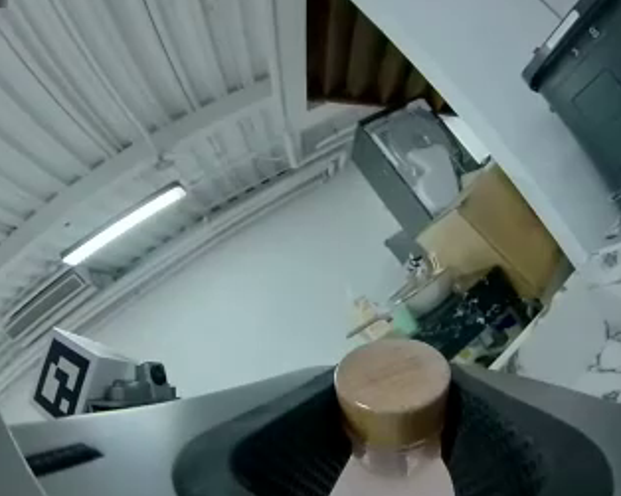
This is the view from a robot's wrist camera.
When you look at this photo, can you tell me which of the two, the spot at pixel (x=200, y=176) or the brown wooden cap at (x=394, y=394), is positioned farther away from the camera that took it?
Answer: the spot at pixel (x=200, y=176)
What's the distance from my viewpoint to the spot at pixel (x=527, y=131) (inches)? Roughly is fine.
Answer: About 34 in.
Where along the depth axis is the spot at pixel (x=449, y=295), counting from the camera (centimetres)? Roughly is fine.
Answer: About 103 cm.
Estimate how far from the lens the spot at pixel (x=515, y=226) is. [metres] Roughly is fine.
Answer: That's 0.91 m.
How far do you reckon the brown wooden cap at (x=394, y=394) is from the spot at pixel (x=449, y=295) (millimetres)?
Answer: Estimated: 1075 mm.
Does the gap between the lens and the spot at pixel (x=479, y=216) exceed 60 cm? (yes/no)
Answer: Yes.
